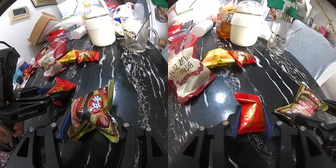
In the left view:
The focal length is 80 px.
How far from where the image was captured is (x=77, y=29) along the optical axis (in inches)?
15.87

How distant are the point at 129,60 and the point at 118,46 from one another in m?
0.092

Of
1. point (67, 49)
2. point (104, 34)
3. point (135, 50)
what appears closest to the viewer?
point (135, 50)

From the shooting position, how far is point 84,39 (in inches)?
15.42

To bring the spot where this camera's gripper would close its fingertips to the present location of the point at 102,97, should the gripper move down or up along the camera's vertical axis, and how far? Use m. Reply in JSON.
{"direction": "up", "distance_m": 0.027}

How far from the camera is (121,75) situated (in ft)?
0.540

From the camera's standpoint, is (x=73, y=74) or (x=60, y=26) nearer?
(x=73, y=74)

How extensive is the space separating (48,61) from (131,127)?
273mm

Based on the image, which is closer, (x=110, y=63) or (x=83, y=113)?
(x=83, y=113)

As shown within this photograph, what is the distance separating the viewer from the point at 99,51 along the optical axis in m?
0.256

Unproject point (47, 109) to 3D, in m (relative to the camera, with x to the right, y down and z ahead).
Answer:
(-0.095, 0.064, 0.184)

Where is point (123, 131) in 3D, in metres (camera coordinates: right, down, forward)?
(0.039, 0.047, 0.061)

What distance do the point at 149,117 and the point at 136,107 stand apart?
0.106 ft

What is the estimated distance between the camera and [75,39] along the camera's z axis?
451 mm

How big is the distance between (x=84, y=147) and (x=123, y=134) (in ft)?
0.274

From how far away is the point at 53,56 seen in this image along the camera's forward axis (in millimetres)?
252

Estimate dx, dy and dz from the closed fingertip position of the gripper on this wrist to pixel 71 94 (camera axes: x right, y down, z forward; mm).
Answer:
(-39, -18, 57)

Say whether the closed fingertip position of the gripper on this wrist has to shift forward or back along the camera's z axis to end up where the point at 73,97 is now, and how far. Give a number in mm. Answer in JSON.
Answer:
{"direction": "forward", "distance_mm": 51}

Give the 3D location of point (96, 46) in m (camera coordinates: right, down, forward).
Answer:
(0.048, -0.153, 0.293)

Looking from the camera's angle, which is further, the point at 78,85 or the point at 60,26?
the point at 60,26

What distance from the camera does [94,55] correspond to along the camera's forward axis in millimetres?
228

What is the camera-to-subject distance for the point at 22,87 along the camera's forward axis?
34.3 cm

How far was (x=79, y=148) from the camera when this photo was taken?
0.341ft

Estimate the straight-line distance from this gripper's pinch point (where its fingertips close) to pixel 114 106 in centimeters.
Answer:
4.3

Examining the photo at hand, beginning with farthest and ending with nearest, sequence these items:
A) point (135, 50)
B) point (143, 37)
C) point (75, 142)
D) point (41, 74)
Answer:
point (41, 74) → point (135, 50) → point (143, 37) → point (75, 142)

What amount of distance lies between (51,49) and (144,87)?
0.419m

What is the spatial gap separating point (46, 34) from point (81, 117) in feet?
2.148
